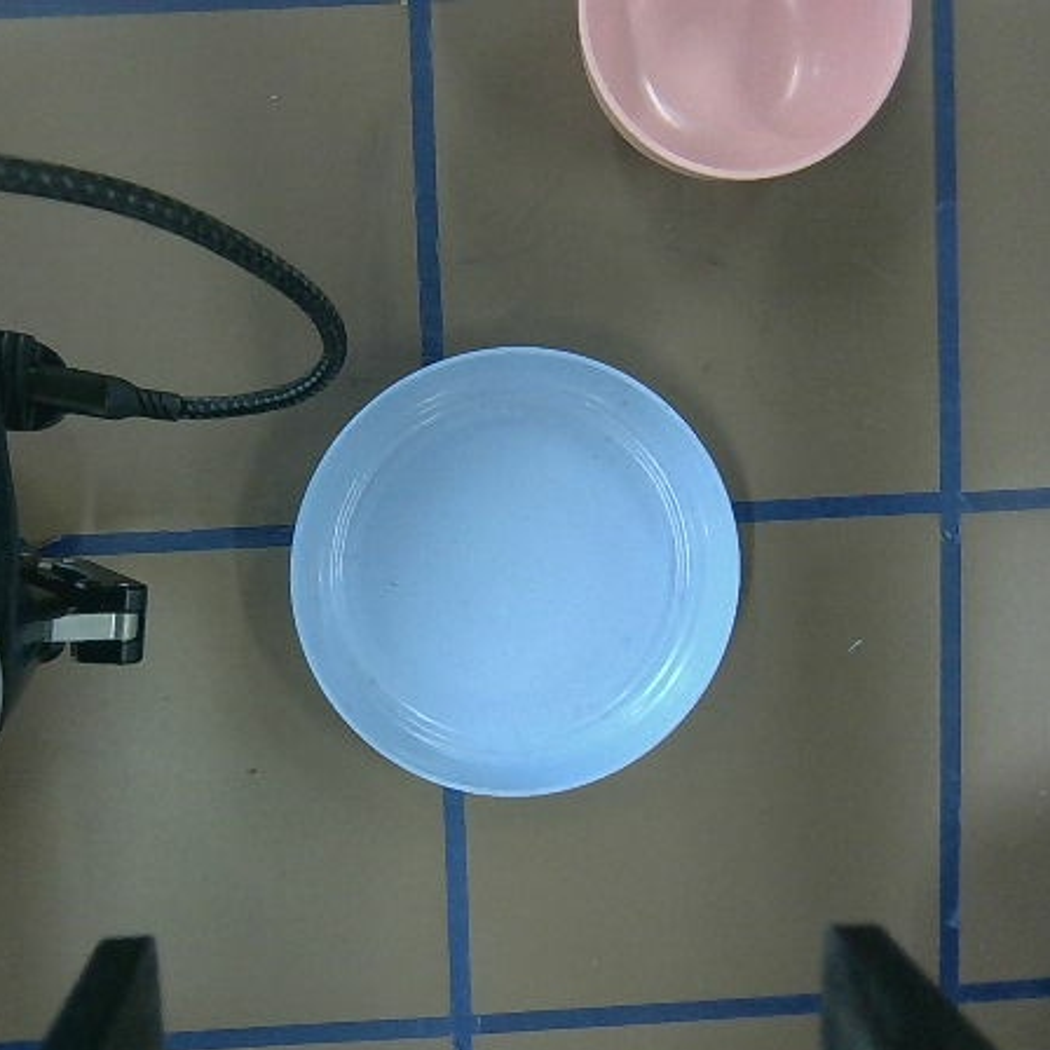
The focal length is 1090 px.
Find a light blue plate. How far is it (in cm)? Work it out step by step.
Position in the image: (516, 575)
Endpoints: (295, 555), (737, 587)
Size in pixels = sqrt((737 - 295)^2 + (587 - 555)^2) = 443 px
Actual size: about 19.9 cm
Depth = focal length * actual size / size in pixels = 1090 * 19.9 / 443 = 49.0 cm
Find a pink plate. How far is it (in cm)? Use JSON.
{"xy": [723, 87], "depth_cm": 48.3}
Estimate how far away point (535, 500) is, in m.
0.497
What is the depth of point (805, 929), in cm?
52.4
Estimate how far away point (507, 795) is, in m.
0.491
